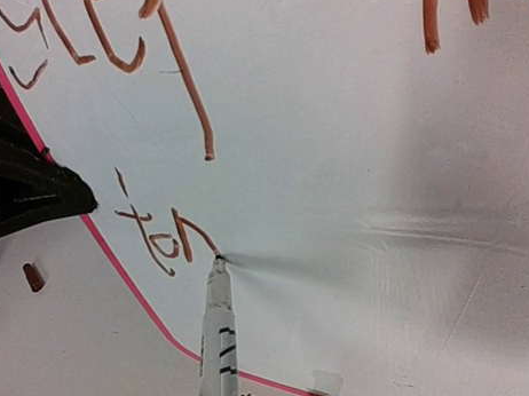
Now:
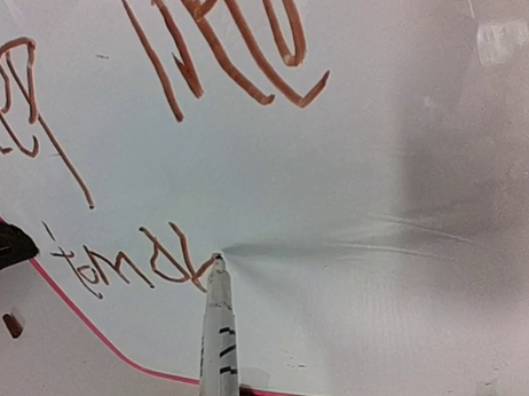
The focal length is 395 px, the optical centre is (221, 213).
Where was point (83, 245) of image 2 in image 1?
[171, 208]
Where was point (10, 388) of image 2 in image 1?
[24, 347]
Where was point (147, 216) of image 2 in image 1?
[302, 184]
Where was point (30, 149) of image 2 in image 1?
[127, 59]
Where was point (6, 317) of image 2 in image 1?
[27, 267]
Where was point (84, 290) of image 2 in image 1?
[150, 262]
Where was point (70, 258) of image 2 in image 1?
[144, 221]
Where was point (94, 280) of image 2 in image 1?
[170, 254]
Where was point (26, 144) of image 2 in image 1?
[123, 51]
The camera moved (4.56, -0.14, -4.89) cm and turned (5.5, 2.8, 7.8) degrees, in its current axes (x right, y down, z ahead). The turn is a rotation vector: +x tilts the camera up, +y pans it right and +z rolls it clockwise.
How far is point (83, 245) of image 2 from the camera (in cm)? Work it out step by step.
In image 1: (171, 208)
Lens distortion: too large to triangulate
Estimated depth ≈ 18.8 cm
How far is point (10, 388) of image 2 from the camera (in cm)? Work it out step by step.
In image 1: (24, 347)
Lens distortion: too large to triangulate
Estimated depth ≈ 38.6 cm
